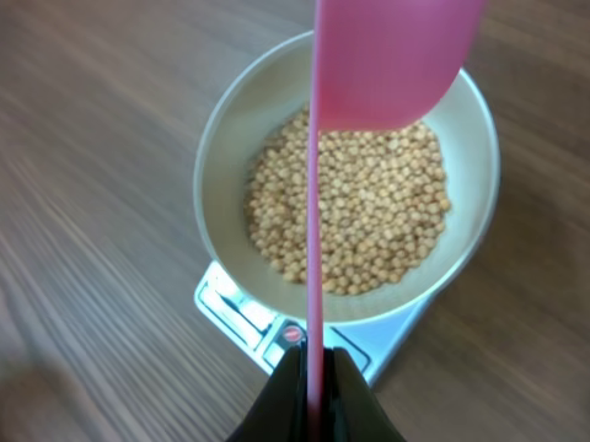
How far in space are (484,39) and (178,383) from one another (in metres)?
0.372

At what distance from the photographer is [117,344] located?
37.3 cm

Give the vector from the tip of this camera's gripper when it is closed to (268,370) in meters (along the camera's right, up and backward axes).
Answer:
(-0.025, -0.077, -0.205)

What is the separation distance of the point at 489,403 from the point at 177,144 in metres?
0.336

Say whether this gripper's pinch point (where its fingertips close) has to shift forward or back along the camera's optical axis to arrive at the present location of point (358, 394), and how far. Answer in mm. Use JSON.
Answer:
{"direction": "back", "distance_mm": 27}

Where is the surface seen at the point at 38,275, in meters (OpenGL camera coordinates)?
(-0.264, -0.056, -0.424)

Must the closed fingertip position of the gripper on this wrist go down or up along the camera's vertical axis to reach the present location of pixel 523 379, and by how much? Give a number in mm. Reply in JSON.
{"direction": "down", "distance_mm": 69}

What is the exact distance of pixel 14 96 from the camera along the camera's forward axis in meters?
0.492

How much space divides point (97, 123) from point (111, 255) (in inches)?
5.75

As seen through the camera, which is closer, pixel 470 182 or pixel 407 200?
pixel 470 182

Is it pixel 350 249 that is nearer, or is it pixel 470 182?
pixel 470 182

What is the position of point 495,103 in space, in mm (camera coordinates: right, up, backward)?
(149, 87, -285)

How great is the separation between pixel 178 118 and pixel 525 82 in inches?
11.89

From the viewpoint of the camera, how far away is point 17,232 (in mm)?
447

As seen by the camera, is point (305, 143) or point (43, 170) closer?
point (305, 143)

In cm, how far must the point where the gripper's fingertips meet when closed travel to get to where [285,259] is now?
16.5

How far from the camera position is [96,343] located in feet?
1.252

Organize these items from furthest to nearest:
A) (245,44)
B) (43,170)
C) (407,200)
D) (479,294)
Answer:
(43,170) > (245,44) > (479,294) > (407,200)

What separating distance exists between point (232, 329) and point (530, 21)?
12.85 inches

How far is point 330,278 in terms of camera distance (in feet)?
0.823

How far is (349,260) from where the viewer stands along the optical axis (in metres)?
0.248

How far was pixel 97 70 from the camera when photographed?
17.58 inches

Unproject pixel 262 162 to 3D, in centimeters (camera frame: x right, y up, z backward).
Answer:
(-2.2, 4.0, -27.5)

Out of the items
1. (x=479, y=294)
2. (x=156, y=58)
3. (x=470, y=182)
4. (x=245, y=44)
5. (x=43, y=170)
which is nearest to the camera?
(x=470, y=182)

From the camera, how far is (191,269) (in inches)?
14.05

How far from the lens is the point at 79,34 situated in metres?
0.469

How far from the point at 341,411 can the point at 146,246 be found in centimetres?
34.8
